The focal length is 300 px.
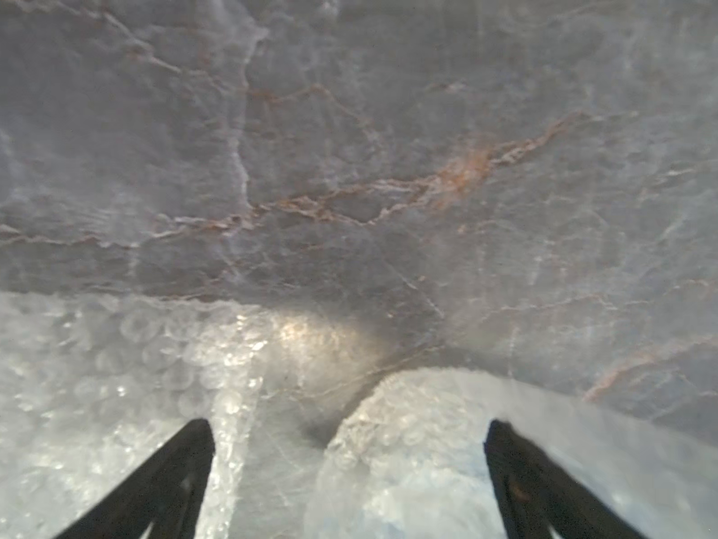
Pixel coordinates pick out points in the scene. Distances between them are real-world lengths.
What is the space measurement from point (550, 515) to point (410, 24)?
11.1 cm

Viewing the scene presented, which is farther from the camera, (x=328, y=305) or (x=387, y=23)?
(x=328, y=305)

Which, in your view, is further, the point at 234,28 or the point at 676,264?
the point at 676,264

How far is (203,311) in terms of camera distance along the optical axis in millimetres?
90

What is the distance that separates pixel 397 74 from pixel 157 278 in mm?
83

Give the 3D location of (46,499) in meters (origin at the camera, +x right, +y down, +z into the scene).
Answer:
(-0.115, 0.079, 0.104)

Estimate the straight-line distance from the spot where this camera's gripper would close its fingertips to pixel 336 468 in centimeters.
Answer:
4.3

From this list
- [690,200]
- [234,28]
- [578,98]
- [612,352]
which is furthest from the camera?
[612,352]

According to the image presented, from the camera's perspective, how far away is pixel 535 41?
0.262ft

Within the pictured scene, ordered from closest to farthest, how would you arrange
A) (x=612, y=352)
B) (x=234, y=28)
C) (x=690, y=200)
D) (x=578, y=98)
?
(x=234, y=28)
(x=578, y=98)
(x=690, y=200)
(x=612, y=352)

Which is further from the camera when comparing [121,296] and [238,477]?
[238,477]

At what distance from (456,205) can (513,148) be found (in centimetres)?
2.1

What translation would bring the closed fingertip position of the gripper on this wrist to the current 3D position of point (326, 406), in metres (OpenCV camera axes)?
(-0.007, -0.001, 0.018)

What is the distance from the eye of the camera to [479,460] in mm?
138

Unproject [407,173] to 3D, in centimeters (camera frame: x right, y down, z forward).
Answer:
(1.4, -2.5, 8.6)

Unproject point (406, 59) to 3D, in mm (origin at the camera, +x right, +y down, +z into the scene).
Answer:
(12, -49, 76)

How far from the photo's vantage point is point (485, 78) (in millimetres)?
81

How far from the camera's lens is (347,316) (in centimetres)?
10.0

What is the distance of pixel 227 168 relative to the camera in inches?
3.01

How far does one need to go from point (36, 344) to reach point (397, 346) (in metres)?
0.11

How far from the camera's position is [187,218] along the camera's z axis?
79 mm

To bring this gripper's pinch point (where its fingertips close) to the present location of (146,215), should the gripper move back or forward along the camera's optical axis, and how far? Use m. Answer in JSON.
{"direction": "back", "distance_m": 0.019}

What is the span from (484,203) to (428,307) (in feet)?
0.12

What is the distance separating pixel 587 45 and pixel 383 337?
3.79 inches

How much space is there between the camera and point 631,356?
0.434 feet

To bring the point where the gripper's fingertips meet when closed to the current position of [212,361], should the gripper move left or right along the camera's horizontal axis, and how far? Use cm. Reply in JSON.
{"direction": "left", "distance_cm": 4.2}

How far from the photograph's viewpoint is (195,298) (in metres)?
0.09
